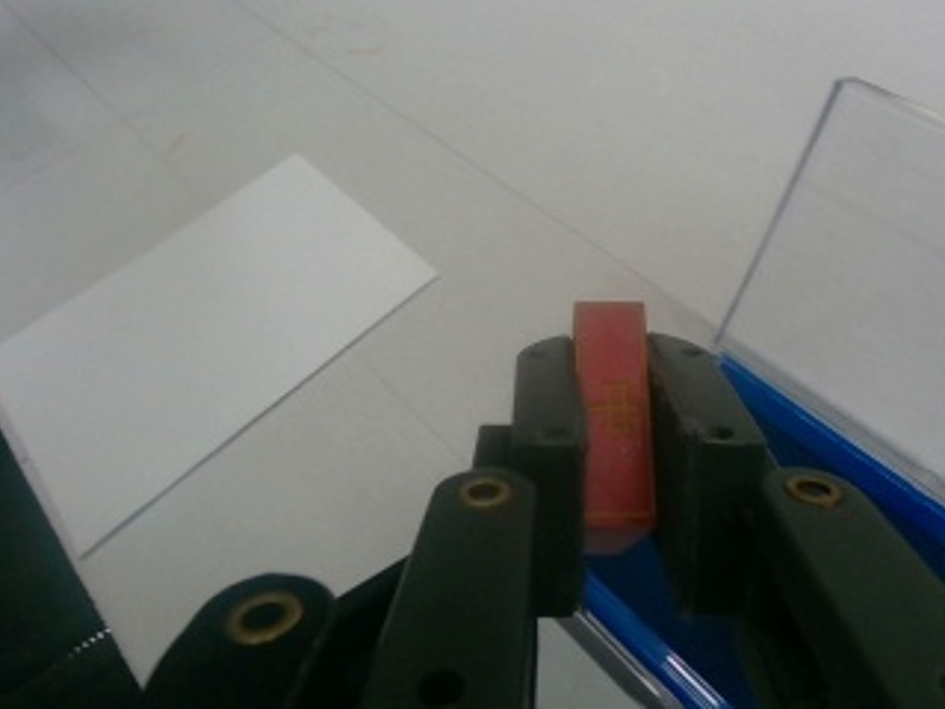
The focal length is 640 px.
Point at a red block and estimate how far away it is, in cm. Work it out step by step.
Location: (615, 420)
Edge pixels: (608, 304), (621, 551)
Size in pixels = √((621 - 608)² + (551 - 304)²) = 247 px
True size ≈ 3.9 cm
Distance from the camera = focal length × true size / size in pixels = 640 × 3.9 / 247 = 10.1 cm
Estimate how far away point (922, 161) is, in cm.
24.8
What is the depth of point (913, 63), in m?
0.282
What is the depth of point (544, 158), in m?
0.271
